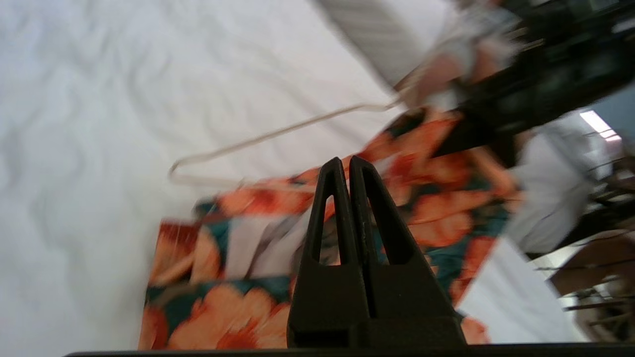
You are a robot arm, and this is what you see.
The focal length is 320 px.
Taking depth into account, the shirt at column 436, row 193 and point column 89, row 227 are 31.5 centimeters apart.
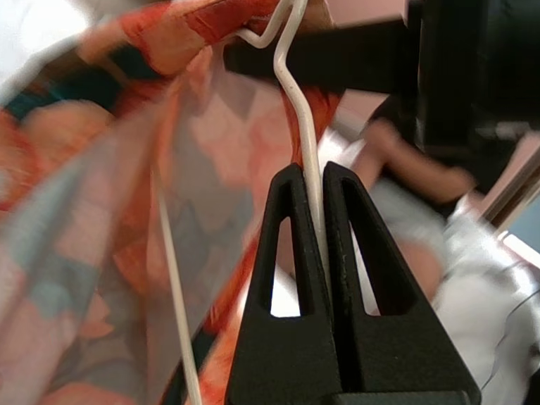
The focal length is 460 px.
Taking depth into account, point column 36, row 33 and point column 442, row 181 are 113.0 centimeters apart.
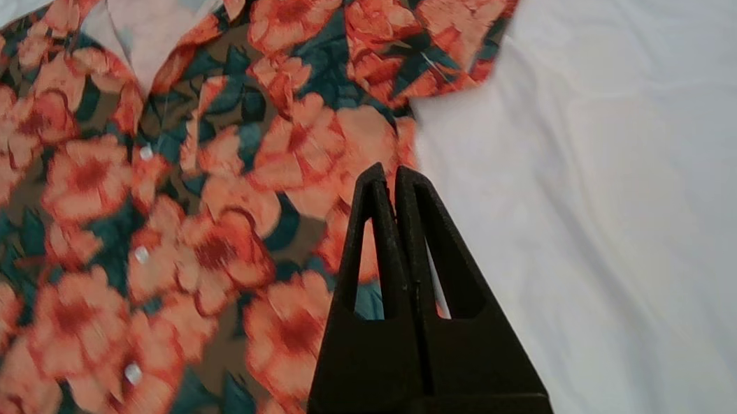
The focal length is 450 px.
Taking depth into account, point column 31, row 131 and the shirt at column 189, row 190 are 22.2 centimeters apart.
